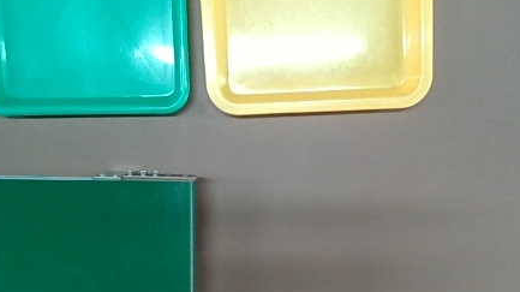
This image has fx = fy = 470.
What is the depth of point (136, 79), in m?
0.567
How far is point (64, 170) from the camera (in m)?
0.582
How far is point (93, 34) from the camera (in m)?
0.560
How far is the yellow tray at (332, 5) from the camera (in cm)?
54.6
